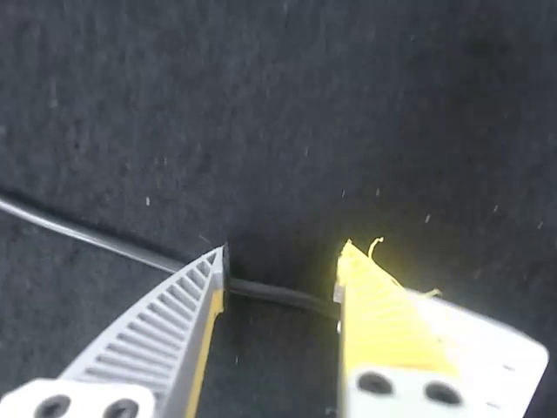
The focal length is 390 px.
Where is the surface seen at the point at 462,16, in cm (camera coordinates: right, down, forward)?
(6.4, -6.2, 13.1)

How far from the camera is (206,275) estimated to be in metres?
0.113

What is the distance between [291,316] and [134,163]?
69 mm

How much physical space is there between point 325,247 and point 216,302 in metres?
0.040

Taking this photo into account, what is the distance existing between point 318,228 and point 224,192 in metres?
0.033

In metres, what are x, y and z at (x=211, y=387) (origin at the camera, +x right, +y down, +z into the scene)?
(-0.018, 0.059, 0.127)

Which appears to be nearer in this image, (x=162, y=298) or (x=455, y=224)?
(x=162, y=298)

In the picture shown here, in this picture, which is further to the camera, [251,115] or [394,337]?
[251,115]

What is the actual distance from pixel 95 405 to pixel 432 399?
5.9 cm

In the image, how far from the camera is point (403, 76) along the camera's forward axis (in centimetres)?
13.0

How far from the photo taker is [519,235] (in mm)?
135

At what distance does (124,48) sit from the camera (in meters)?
0.121

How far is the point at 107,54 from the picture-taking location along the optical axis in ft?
0.395

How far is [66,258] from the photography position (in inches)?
4.79

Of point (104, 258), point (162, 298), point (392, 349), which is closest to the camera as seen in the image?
point (392, 349)

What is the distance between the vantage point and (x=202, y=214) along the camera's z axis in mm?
125

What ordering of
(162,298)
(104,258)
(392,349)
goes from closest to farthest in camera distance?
1. (392,349)
2. (162,298)
3. (104,258)

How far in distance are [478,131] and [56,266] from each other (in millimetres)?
142

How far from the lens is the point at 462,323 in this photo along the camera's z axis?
0.110m

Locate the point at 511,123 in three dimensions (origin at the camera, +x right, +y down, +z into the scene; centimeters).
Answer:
(8.2, -2.7, 13.4)

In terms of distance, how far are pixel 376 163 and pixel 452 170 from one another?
0.086ft

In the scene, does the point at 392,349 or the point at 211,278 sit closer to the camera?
the point at 392,349

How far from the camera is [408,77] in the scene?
13.0 cm
